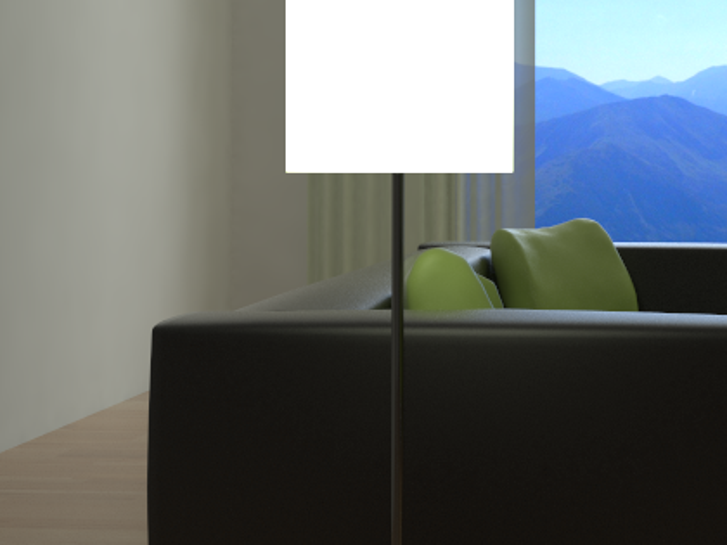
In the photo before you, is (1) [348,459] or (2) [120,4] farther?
(2) [120,4]

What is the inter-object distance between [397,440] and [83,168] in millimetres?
3600

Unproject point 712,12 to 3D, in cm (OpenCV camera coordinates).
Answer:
(292, -218, 1258)

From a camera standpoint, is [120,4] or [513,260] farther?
[120,4]

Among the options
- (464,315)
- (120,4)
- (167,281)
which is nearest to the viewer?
(464,315)

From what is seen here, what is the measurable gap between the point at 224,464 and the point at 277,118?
191 inches

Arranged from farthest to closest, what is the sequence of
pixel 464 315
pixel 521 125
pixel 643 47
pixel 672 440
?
pixel 643 47 > pixel 521 125 > pixel 464 315 > pixel 672 440

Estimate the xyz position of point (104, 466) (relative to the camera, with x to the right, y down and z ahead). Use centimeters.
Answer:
(-73, 55, 457)

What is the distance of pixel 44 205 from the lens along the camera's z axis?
507 centimetres

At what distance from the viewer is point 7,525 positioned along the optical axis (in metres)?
3.86

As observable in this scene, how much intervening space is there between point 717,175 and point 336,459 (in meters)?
10.9

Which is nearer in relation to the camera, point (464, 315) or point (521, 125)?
point (464, 315)

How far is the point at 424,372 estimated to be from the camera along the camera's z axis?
222 centimetres

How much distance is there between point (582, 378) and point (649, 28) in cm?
1091

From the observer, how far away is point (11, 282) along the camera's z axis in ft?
15.9

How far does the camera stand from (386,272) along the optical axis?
3.35 metres

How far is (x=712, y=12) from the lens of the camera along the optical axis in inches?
495

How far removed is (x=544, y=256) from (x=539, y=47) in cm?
872

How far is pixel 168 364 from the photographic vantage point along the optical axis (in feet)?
7.53

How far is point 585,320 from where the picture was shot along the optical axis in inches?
86.9

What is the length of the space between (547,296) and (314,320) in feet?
6.49

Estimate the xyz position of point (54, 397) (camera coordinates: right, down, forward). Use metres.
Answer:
(-0.99, 0.40, 5.20)

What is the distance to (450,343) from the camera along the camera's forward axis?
2.21m
